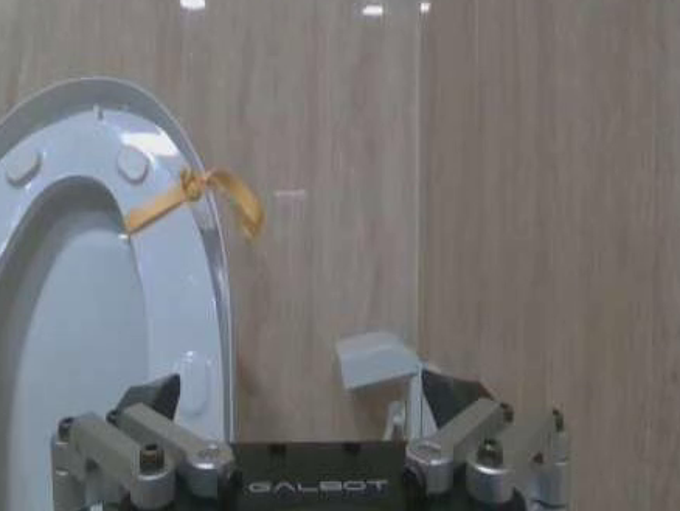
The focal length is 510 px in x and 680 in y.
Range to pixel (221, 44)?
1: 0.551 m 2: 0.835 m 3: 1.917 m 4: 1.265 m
2

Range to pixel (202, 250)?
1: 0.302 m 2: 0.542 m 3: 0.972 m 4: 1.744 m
2

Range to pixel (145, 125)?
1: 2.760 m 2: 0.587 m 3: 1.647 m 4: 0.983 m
2

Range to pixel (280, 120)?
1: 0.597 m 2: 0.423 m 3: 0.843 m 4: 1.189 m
3

